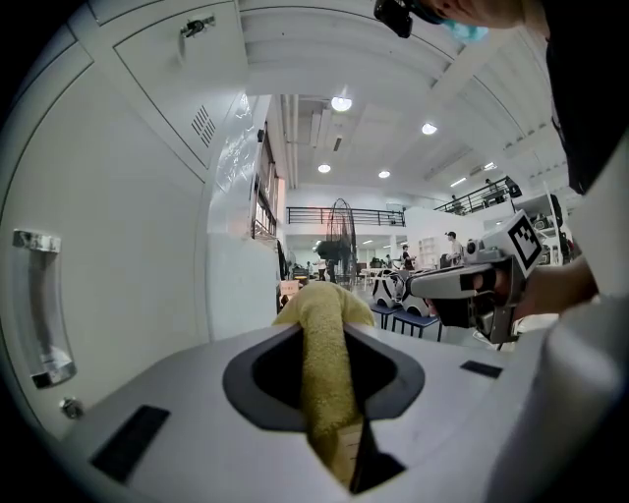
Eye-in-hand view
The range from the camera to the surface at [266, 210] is 385.2 cm.
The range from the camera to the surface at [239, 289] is 31.8 cm.
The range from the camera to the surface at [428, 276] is 15.4 cm.
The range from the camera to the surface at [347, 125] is 373.4 cm.
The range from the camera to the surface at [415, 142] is 422.6 cm.
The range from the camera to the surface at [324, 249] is 116.1 cm.
